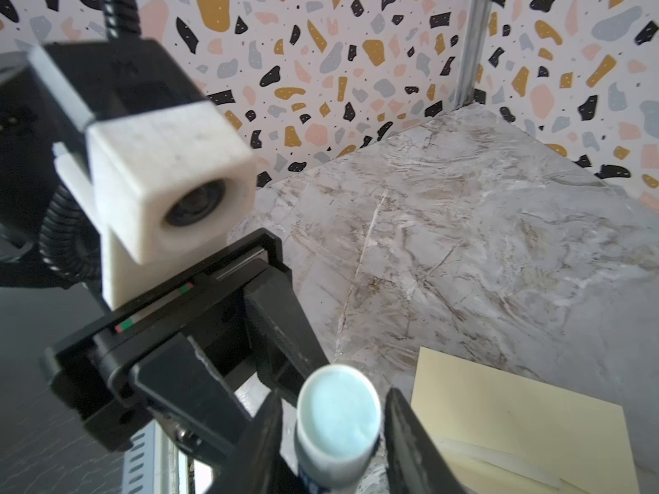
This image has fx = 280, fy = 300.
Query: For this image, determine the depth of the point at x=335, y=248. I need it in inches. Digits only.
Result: 20
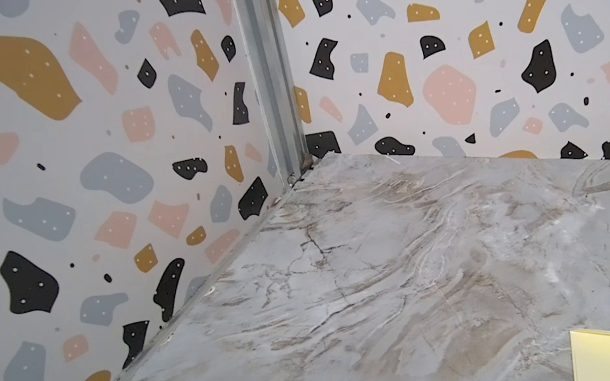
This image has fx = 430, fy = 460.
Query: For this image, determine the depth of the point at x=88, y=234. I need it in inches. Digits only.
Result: 14
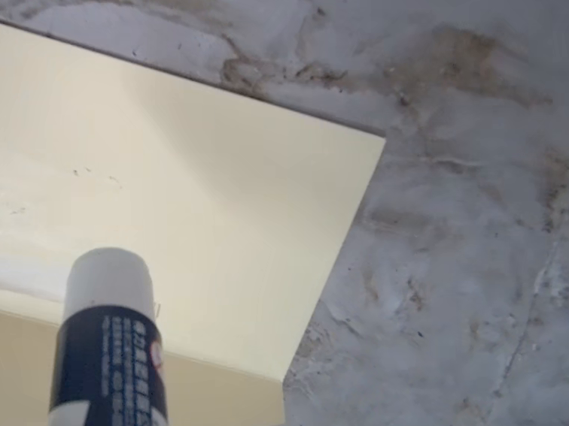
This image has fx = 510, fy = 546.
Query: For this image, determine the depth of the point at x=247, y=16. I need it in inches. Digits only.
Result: 7
